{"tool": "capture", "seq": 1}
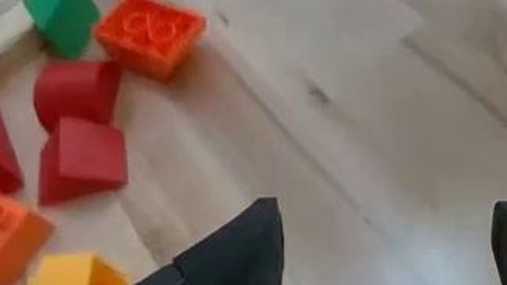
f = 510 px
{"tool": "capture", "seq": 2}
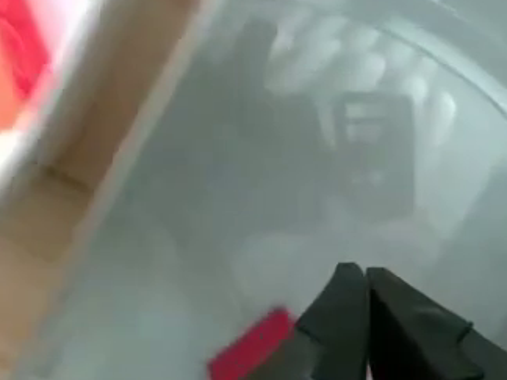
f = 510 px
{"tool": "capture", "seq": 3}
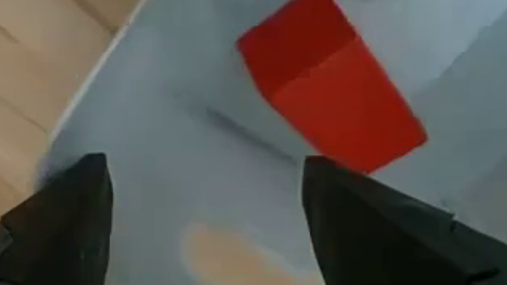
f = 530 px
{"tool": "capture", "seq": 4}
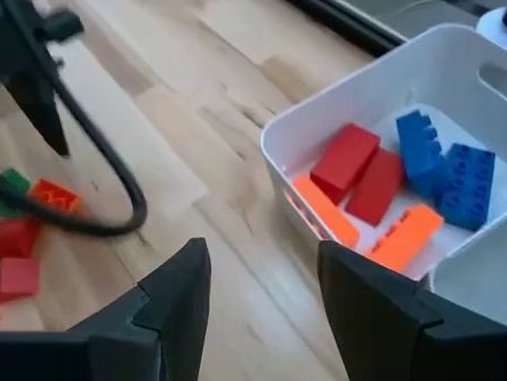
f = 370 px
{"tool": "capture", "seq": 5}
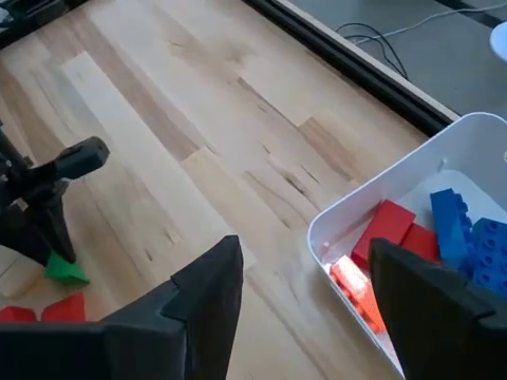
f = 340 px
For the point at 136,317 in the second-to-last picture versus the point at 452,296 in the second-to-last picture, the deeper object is the point at 452,296 in the second-to-last picture.
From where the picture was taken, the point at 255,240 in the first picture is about 8.6 cm away.
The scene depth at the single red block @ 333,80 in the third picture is 14.1 cm.
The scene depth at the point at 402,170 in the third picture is 19.3 cm.
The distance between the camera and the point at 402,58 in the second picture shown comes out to 14.5 cm.
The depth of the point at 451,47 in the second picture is 14.5 cm.
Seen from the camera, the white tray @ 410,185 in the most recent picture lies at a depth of 32.2 cm.
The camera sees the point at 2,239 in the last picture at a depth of 31.1 cm.
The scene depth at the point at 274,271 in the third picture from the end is 21.7 cm.
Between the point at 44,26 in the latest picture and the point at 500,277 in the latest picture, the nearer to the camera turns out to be the point at 500,277 in the latest picture.
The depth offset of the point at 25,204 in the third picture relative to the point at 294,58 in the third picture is -6.5 cm.
